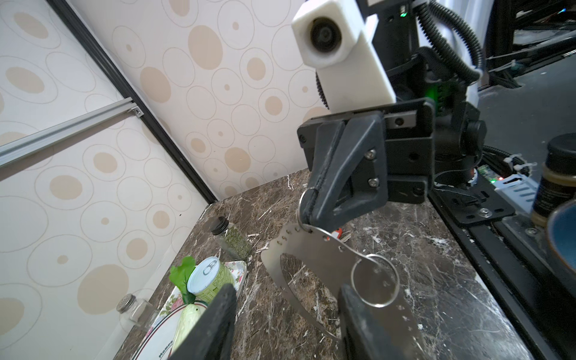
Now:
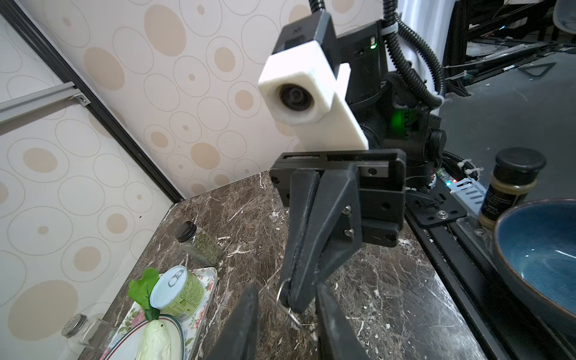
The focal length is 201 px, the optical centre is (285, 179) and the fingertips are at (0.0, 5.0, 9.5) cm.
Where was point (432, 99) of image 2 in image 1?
[469, 72]
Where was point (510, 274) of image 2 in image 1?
[569, 276]
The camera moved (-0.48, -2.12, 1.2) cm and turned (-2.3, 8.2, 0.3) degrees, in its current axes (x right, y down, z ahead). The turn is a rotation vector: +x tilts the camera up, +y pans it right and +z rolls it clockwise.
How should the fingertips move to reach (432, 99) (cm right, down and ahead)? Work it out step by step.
Same point in image 1: (469, 72)
Lens distortion: small, but non-square pixels can throw off triangulation
Depth by eye ≈ 21.3 cm
Right of the camera ≈ 15.5 cm
Down from the camera ≈ -8.0 cm
Offset = (right, down, depth) - fingertips = (15.5, -8.0, 21.3) - (0.0, 5.0, 9.5) = (15.5, -13.0, 11.8) cm
Between the fingers? no
